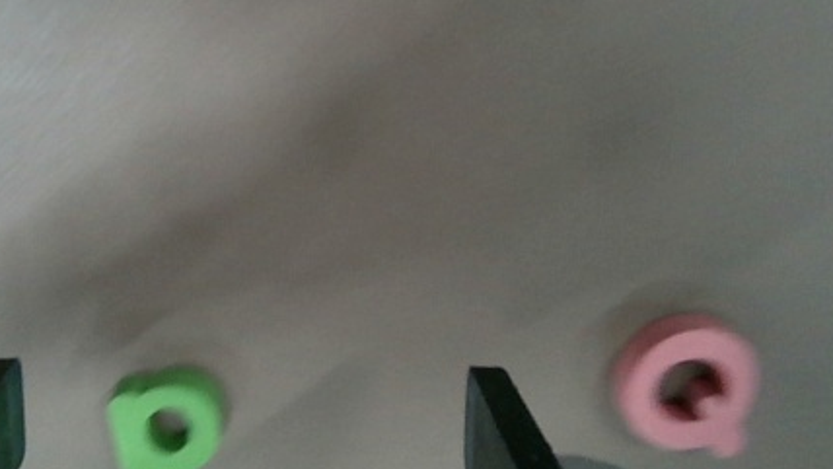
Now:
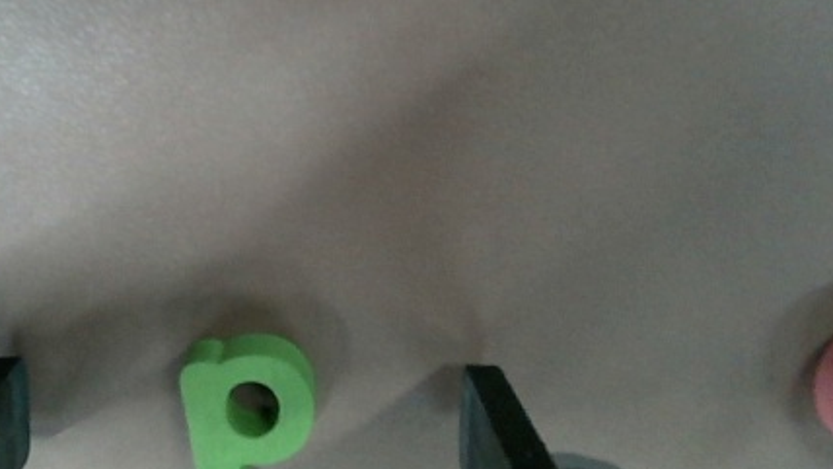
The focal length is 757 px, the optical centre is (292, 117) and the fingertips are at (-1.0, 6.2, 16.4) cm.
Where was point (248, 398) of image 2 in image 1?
[165, 419]
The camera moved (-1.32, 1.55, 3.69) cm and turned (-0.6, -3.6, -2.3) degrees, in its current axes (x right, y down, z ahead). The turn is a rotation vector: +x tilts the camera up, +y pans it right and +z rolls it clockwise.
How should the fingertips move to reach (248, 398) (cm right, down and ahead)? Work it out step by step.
Match in image 1: (165, 419)
Lens distortion: small
Without the rotation = (165, 419) rotated by (0.6, 3.6, 2.3) degrees = (202, 403)
Disparity in x = 202 - 248 = -46 px
Pixels from centre = 202 - 292 = -90 px
Depth = (focal length * move right - pixels from centre * move ahead) / disparity = (757 * (-1.32) - (-90) * 3.69) / (-46) = (-999.24 - (-332.1)) / (-46) = -667.14 / (-46) = 14.5 cm
Right of the camera = (x - centre x) * depth / focal length = (248 - 292) * 14.5 / 757 = -0.8 cm
Down from the camera = (y - centre y) * depth / focal length = (398 - 117) * 14.5 / 757 = 5.4 cm
Offset = (right, down, depth) - fingertips = (-0.8, 5.4, 14.5) - (-1.0, 6.2, 16.4) = (0.2, -0.8, -1.9) cm
Would closing now pinch that exact spot? yes
